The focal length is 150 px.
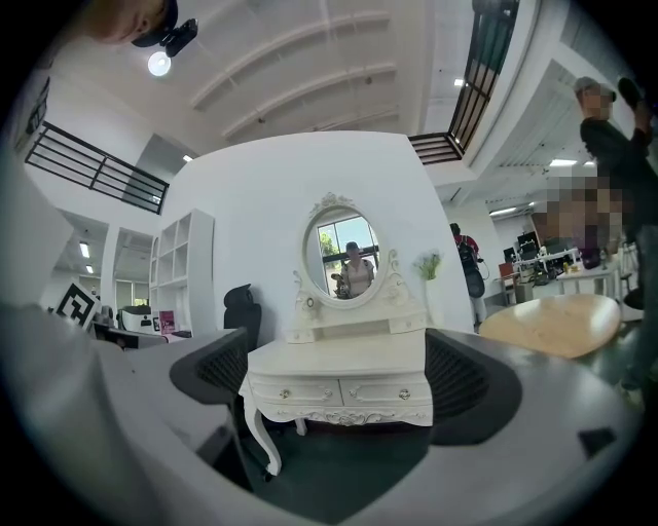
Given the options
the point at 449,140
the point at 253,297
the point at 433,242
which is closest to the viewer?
the point at 433,242

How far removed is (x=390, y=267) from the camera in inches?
32.04

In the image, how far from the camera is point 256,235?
1.179 metres

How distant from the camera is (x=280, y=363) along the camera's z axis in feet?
1.749

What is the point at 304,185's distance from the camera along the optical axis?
3.672ft

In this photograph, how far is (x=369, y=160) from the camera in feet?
3.314

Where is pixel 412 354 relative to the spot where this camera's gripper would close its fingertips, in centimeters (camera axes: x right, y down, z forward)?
(26.8, 25.3, 30.6)

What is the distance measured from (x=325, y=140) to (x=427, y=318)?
1524mm

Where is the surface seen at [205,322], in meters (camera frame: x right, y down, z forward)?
(-1.103, 0.558, 1.091)

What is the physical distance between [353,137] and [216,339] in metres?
1.515

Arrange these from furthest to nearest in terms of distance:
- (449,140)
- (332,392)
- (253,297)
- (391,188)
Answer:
(449,140) > (253,297) > (391,188) > (332,392)

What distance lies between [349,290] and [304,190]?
79.3 centimetres

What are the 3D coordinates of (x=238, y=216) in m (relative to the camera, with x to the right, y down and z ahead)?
(-0.870, -0.402, 1.308)

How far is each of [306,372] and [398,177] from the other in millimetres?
1177

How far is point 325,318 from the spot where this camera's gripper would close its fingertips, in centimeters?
83.1

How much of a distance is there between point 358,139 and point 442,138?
327.8 cm

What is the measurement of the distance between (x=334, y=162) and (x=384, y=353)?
1.248 metres

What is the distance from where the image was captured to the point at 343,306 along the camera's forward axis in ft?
2.787

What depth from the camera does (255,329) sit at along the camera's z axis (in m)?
0.856

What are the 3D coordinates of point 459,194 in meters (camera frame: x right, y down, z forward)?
(2.718, -1.360, 2.587)

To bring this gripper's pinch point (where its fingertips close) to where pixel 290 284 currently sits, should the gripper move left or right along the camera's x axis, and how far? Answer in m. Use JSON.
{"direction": "left", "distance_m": 0.260}

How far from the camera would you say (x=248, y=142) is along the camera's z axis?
1587mm

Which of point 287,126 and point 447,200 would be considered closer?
point 447,200

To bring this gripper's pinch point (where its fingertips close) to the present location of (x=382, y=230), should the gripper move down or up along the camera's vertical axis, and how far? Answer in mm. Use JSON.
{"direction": "up", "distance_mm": 215}

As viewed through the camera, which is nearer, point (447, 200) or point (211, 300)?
point (211, 300)

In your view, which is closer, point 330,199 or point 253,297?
point 330,199

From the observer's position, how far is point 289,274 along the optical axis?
3.353 feet
